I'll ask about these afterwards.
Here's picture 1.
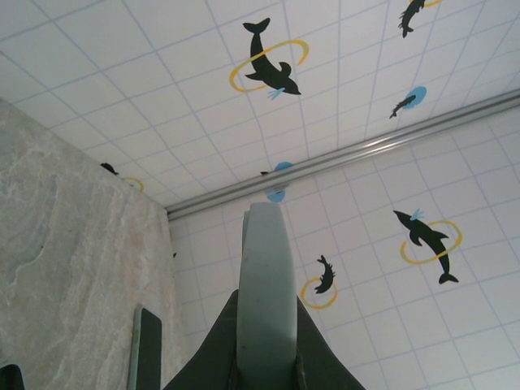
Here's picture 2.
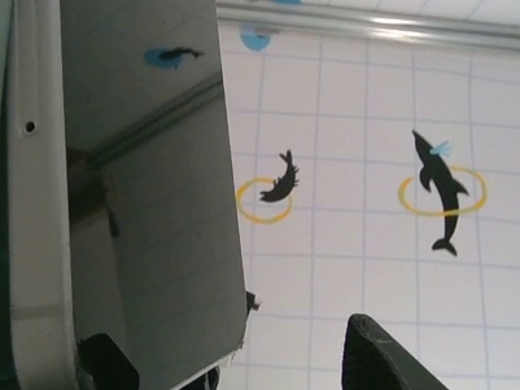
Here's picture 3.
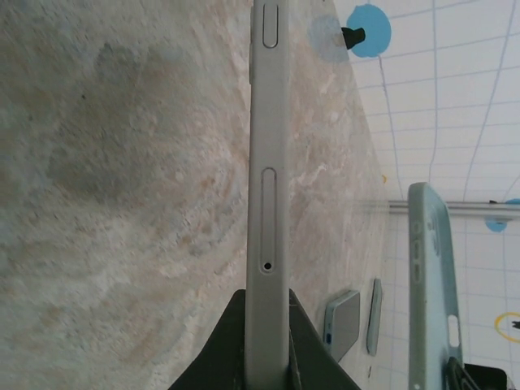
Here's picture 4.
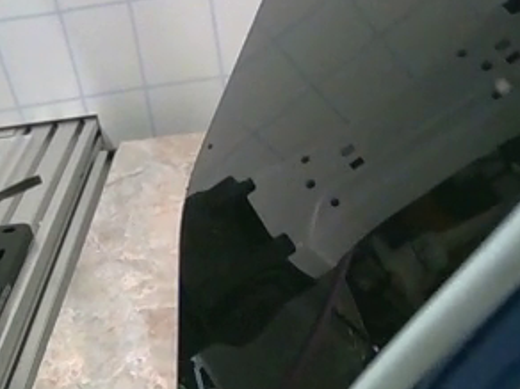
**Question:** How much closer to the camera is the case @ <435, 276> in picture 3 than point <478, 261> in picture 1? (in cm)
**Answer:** 44.5 centimeters

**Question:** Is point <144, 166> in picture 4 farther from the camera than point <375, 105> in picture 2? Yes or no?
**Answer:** No

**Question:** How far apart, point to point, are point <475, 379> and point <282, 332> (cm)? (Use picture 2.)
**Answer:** ~27.3 centimeters

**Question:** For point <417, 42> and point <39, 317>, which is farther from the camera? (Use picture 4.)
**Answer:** Point <39, 317>

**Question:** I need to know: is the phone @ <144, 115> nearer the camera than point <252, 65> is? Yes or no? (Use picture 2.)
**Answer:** Yes

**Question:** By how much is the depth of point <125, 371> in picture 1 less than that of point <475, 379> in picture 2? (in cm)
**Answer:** 26.9 centimeters

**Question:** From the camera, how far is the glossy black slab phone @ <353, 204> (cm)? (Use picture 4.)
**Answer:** ~12.6 centimeters

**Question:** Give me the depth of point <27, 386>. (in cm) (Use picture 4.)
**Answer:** ~40.4 centimeters

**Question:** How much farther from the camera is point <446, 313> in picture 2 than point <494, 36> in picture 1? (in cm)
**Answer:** 17.7 centimeters

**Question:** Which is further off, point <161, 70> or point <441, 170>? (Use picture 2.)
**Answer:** Point <441, 170>

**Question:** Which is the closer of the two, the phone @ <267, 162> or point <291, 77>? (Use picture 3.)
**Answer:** The phone @ <267, 162>

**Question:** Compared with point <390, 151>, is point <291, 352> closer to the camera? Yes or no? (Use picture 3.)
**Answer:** Yes

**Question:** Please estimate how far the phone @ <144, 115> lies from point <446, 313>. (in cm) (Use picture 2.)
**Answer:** ~71.8 centimeters

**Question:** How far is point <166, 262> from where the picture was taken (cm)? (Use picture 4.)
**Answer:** ~49.7 centimeters

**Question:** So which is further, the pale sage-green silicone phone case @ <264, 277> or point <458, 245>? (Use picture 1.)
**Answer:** Point <458, 245>

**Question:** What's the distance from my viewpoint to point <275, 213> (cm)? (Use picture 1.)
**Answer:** ~8.9 centimeters

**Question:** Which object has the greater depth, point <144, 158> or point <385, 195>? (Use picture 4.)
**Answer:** Point <144, 158>

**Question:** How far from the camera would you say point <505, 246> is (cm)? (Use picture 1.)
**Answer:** ~66.0 centimeters

